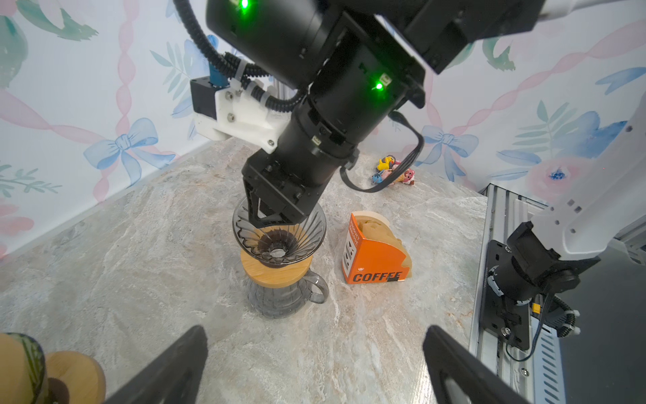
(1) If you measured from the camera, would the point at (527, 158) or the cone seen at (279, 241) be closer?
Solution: I'd say the cone seen at (279, 241).
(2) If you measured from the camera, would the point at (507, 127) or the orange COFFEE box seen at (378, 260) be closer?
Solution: I'd say the orange COFFEE box seen at (378, 260).
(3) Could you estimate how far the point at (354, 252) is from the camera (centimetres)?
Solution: 36.3 centimetres from the camera.
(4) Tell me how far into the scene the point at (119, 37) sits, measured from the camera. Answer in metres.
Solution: Estimated at 0.423 metres.
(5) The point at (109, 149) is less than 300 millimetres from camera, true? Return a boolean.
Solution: false
